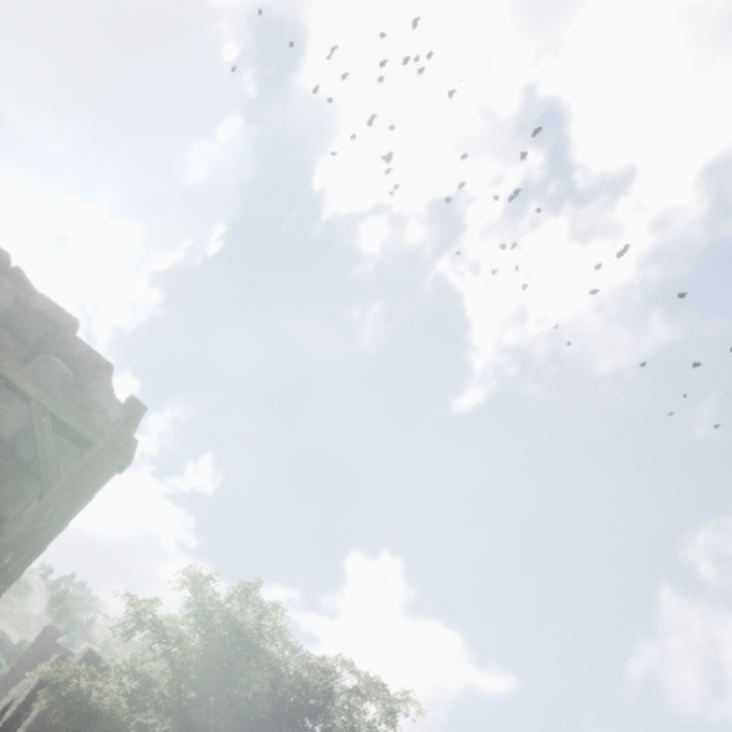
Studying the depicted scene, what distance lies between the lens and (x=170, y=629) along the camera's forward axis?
1426cm

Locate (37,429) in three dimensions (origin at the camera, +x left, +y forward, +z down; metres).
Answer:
(3.03, 4.90, 0.59)

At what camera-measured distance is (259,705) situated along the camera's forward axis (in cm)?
1305

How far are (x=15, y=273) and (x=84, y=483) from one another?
4523mm

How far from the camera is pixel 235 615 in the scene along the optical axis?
14244 mm

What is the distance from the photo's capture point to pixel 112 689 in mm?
13798

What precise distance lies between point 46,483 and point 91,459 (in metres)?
0.43

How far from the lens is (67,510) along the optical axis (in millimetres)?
4605

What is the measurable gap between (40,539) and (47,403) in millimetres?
1308

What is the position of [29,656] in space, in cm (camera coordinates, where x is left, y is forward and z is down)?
(3006, 4690, 2605)

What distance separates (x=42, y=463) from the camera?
477 centimetres

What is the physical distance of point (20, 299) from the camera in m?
7.41

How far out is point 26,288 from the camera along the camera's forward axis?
25.2 ft

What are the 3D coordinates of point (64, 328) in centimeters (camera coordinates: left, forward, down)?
(419, 748, -52)

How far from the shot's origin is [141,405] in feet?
28.1
